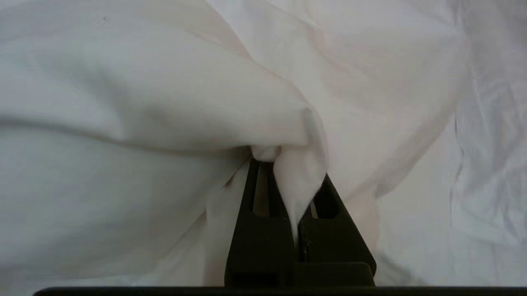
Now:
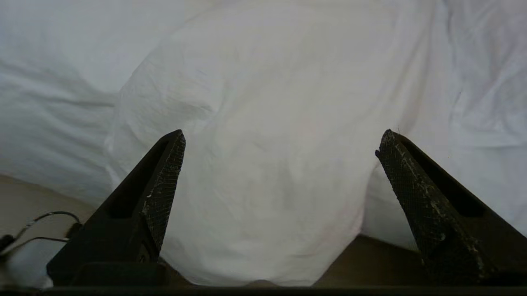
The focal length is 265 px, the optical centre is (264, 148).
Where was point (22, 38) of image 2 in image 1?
out of view
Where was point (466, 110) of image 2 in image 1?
[467, 191]
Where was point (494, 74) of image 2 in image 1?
[499, 160]
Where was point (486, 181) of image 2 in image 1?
[475, 275]
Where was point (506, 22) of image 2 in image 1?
[512, 106]
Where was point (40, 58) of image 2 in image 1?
out of view
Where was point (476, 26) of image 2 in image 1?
[482, 101]
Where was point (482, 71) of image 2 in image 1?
[486, 152]
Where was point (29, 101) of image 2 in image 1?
out of view
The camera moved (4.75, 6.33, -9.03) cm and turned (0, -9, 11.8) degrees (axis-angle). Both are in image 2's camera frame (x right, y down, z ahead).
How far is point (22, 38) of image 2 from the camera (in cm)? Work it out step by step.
In image 1: out of view, so can't triangulate
Estimated depth ≈ 42.0 cm
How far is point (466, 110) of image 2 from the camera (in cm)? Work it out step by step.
In image 1: (467, 191)
Lens distortion: small
With the camera's turn undone = (467, 191) rotated by (0, 9, -11.8) degrees = (548, 144)
Disparity in x = 548 − 466 = 82 px
Pixels from centre = 548 − 264 = 284 px
Depth = (focal length × move right − pixels from centre × move ahead) ÷ disparity = (265 × 4.75 − 284 × (-9.03)) ÷ 82 = (1258.75 − (-2564.52)) ÷ 82 = 3823.27 ÷ 82 = 46.6 cm
